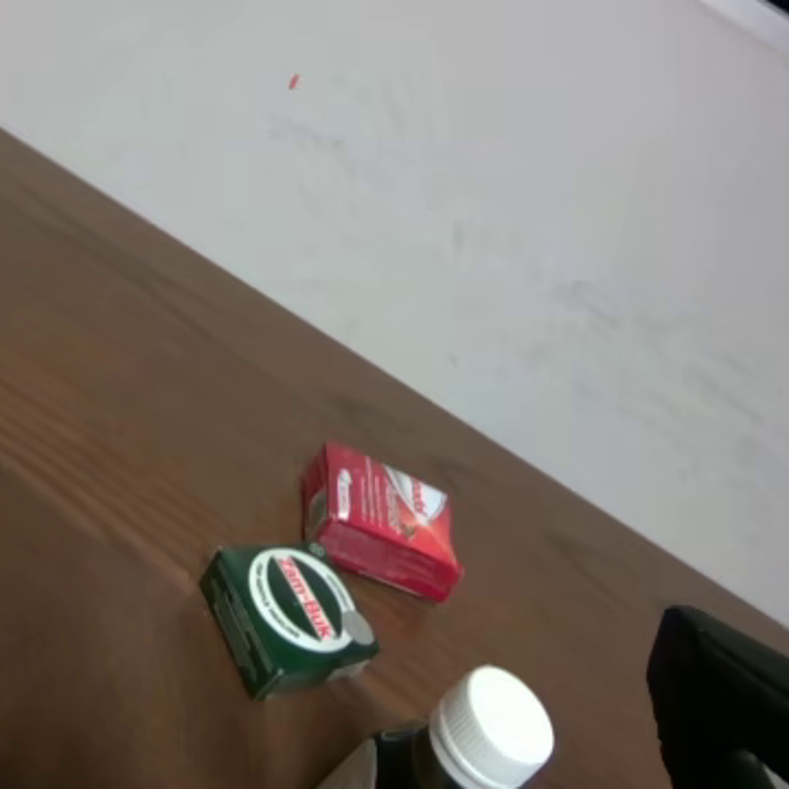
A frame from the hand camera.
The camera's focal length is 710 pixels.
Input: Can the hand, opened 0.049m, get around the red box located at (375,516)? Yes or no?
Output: No.
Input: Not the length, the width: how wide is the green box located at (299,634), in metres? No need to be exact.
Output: 0.06m.
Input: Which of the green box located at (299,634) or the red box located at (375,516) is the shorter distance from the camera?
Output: The green box.
